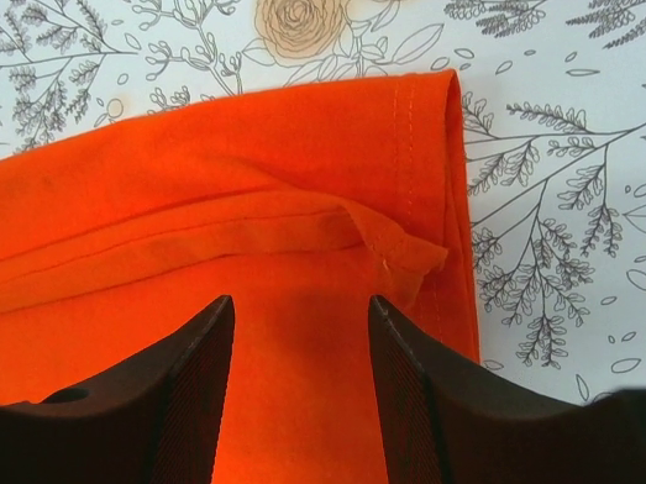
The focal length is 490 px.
How far away does pixel 303,114 sit from the point where this was shot?
17.2 cm

Would you say pixel 434,78 is behind pixel 266,426, depth-wise, from the camera's view? Return a boolean.
False

Which is closer: pixel 545,317, pixel 22,41?
Pixel 545,317

In terms of distance from the camera, by what margin does pixel 78,29 exceed pixel 288,214?
5.6 cm

